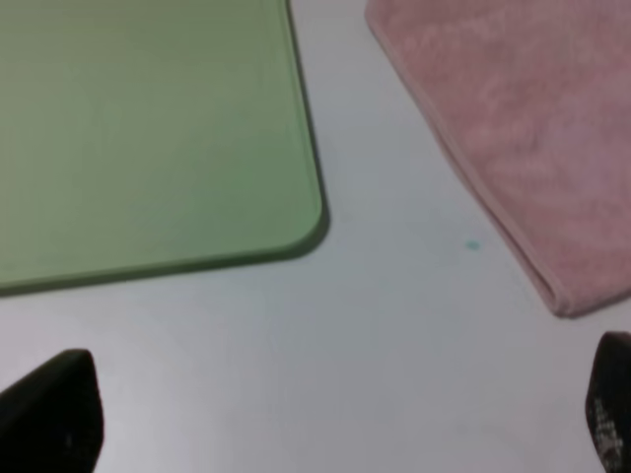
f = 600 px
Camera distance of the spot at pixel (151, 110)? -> 39.6 cm.
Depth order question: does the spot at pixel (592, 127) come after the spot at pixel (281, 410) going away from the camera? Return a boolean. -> True
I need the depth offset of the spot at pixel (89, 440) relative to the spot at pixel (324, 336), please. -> -21.1 cm.
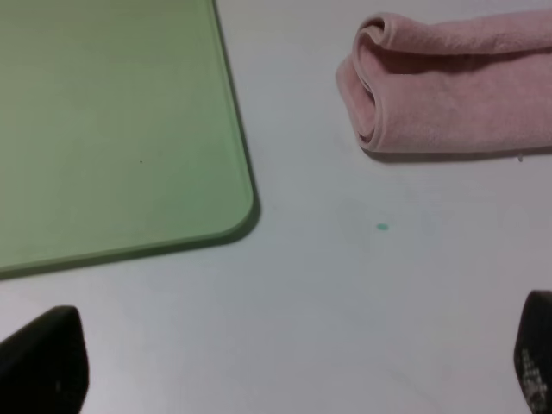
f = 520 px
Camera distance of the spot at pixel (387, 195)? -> 37.3 cm.
